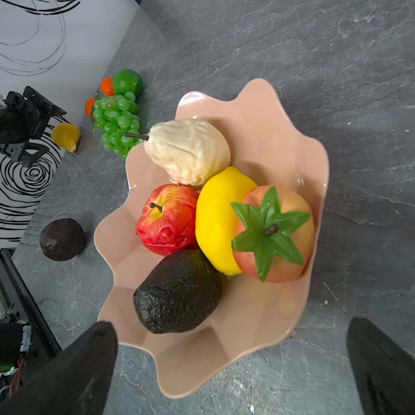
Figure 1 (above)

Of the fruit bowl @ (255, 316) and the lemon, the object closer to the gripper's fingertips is the fruit bowl.
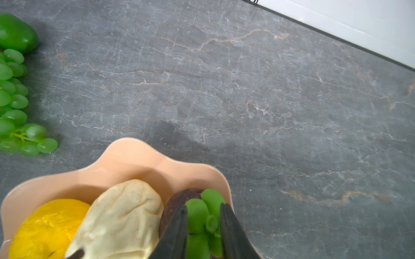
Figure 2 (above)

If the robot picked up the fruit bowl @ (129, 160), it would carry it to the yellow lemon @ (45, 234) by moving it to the left in the frame.
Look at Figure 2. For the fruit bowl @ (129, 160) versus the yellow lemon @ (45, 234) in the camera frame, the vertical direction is up.
